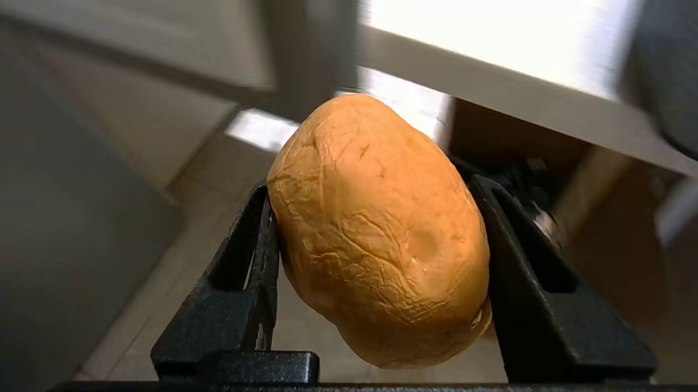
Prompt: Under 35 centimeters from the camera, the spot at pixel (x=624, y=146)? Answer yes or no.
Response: Yes

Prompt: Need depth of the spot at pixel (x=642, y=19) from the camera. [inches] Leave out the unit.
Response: 9.3

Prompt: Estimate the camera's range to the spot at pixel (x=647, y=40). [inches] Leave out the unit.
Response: 8.9

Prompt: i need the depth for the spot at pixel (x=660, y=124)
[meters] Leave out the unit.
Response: 0.207

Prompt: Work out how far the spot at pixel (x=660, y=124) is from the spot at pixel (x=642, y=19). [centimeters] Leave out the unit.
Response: 8.6

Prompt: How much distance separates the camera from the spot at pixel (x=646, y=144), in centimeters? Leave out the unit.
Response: 21.4

